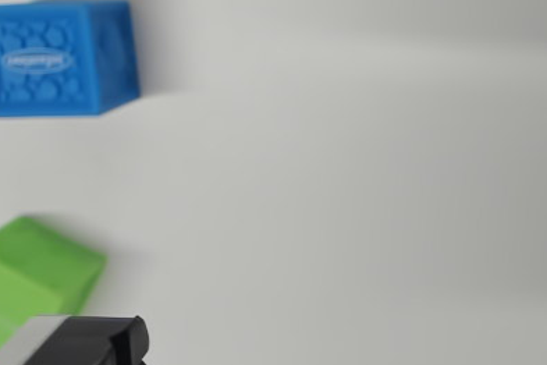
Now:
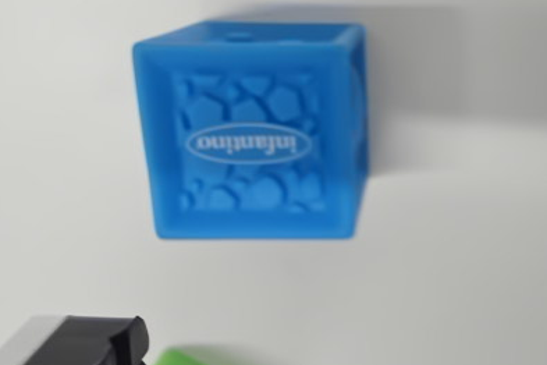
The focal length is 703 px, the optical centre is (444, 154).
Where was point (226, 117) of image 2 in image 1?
[23, 46]
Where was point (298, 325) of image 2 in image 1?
[104, 197]
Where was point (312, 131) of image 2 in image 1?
[71, 52]
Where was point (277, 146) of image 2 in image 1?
[52, 62]
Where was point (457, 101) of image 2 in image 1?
[190, 47]
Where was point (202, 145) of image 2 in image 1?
[10, 63]
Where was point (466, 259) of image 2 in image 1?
[208, 150]
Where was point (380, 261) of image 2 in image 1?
[153, 152]
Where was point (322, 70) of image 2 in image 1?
[73, 17]
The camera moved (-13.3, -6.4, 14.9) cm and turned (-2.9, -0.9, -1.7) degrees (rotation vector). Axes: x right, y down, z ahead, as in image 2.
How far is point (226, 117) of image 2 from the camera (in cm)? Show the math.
Same point in image 1: (23, 46)
Lens distortion: small
Without the rotation = (23, 46) rotated by (2.9, 0.9, 1.7) degrees = (38, -2)
Disparity in x = 38 − 226 = -188 px
Pixels from centre = 38 − 444 = -406 px
Depth = (focal length × move right − pixels from centre × move ahead) / disparity = (703 × (-13.3) − (-406) × 14.9) / (-188) = (-9349.9 − (-6049.4)) / (-188) = -3300.5 / (-188) = 17.6 cm
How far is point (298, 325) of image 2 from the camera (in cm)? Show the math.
Same point in image 1: (104, 197)
Lens distortion: small
Without the rotation = (104, 197) rotated by (2.9, 0.9, 1.7) degrees = (117, 151)
Disparity in x = 117 − 298 = -181 px
Pixels from centre = 117 − 444 = -327 px
Depth = (focal length × move right − pixels from centre × move ahead) / disparity = (703 × (-13.3) − (-327) × 14.9) / (-181) = (-9349.9 − (-4872.3)) / (-181) = -4477.6 / (-181) = 24.7 cm
